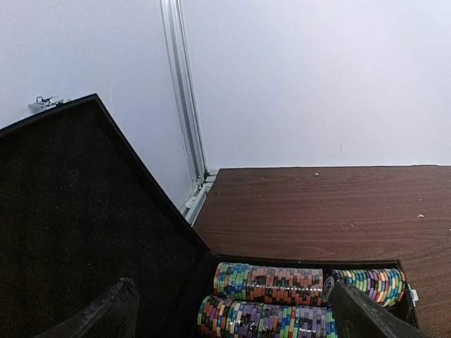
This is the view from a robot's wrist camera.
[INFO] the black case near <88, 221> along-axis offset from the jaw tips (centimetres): 6
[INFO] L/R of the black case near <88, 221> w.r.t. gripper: left
